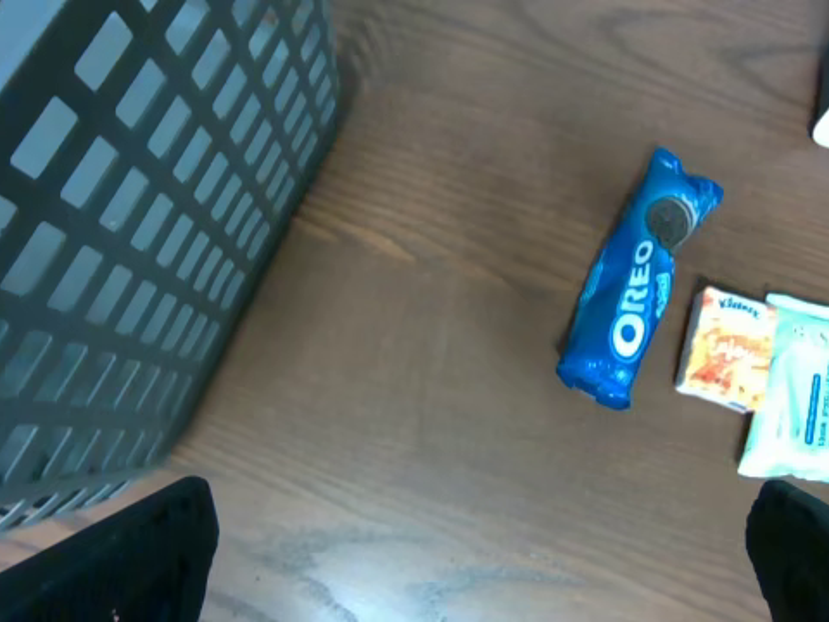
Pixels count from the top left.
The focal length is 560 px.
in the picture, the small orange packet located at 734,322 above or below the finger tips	Above.
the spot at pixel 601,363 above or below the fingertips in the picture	Above.
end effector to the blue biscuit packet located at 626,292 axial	27.7 cm.
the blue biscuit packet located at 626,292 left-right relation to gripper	Right.
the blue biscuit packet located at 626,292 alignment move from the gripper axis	Right by 10.0 cm, down by 8.5 cm.
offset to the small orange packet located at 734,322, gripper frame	Right by 16.9 cm, down by 9.8 cm, forward by 25.9 cm.
